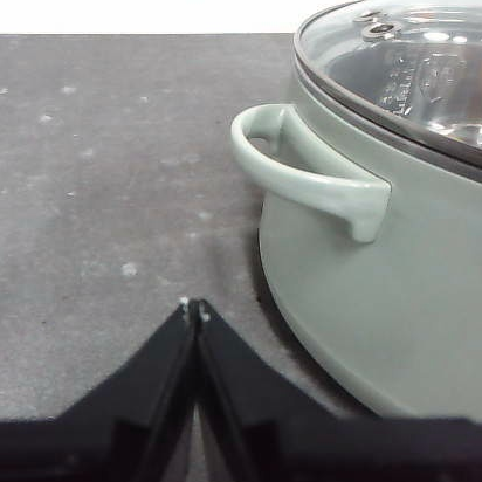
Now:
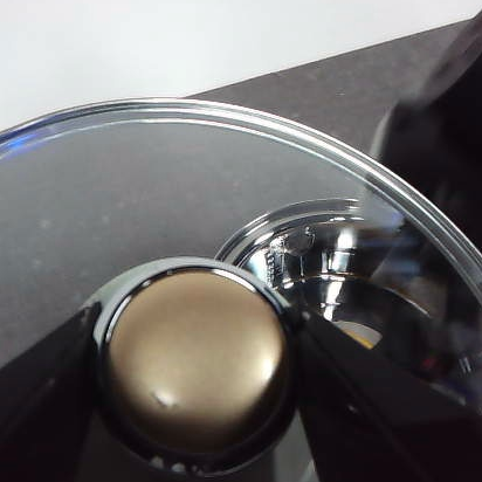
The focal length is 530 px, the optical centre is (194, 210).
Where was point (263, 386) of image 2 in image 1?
moved
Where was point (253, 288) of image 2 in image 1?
moved
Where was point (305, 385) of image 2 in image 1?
on the gripper
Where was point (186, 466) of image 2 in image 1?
moved
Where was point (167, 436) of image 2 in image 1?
moved
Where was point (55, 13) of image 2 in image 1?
out of view
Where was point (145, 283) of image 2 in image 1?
moved
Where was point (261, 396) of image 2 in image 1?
moved
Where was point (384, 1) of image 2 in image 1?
out of view
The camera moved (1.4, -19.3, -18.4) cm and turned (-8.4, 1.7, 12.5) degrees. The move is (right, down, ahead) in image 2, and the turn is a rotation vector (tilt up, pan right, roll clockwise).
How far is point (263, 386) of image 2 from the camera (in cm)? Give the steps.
Match in image 1: it moved, so can't triangulate
Estimated depth ≈ 10.2 cm
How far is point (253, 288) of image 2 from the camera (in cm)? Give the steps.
Match in image 1: it moved, so can't triangulate
Estimated depth ≈ 11.4 cm
